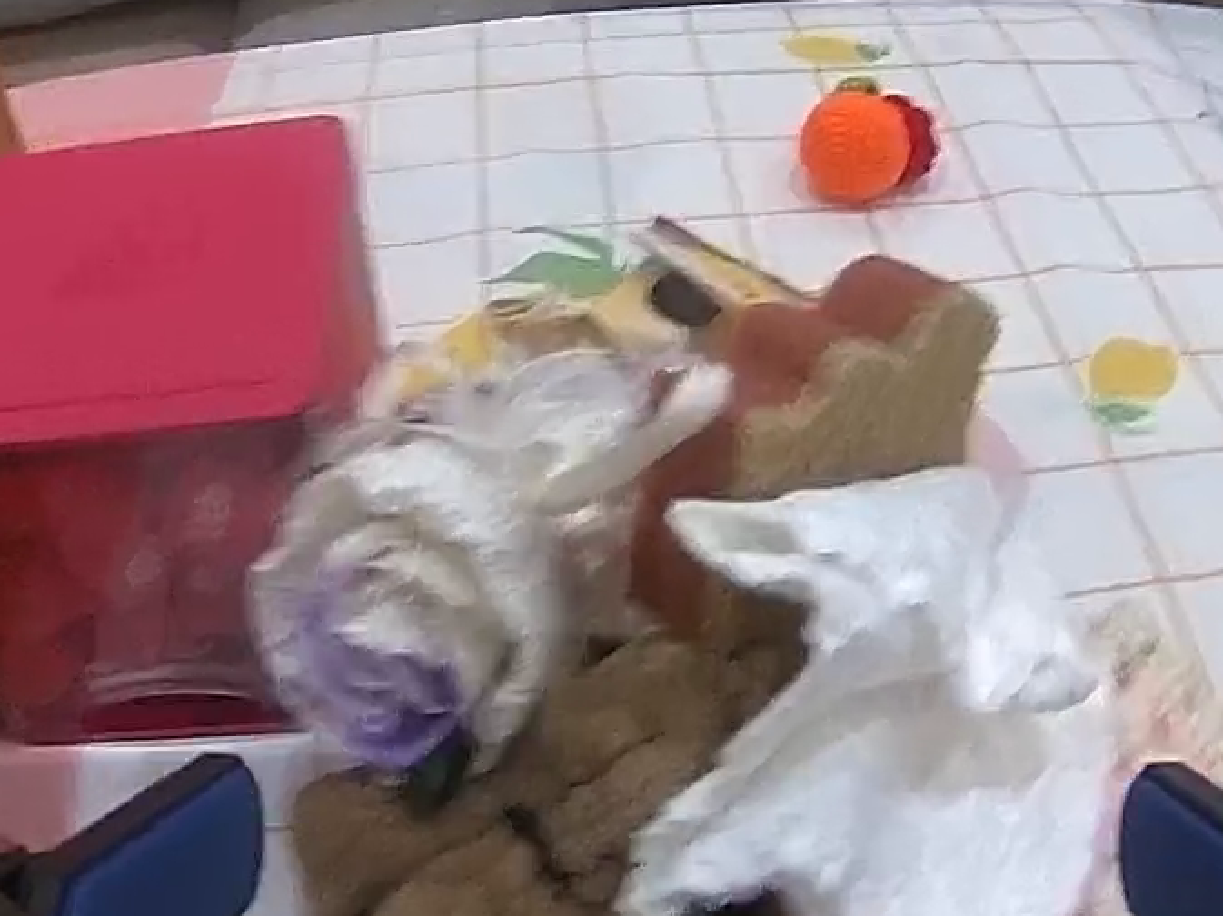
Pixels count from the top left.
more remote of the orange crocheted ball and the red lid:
the orange crocheted ball
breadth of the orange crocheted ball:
44 millimeters
